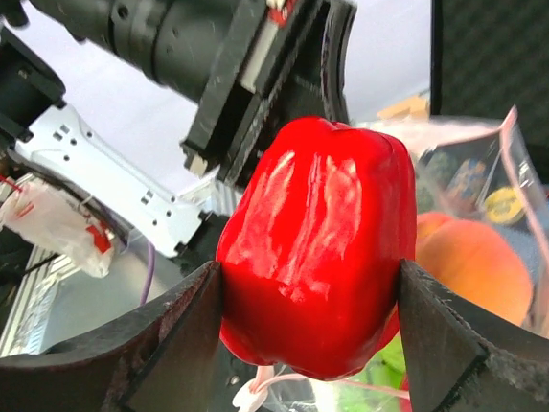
Pixel (194, 159) sits 19cm from the camera.
The z-distance from the camera to pixel (169, 370) is 9cm.
Depth comparison of pixel (444, 19) and pixel (220, 310): the farther is pixel (444, 19).
Pixel (274, 300) sits 13cm from the camera.
The estimated depth of pixel (514, 337) from the camera is 7cm.
The real-world distance between pixel (514, 337) and pixel (444, 19) is approximately 52cm.
Measured from the camera, pixel (10, 290) is 269cm away.
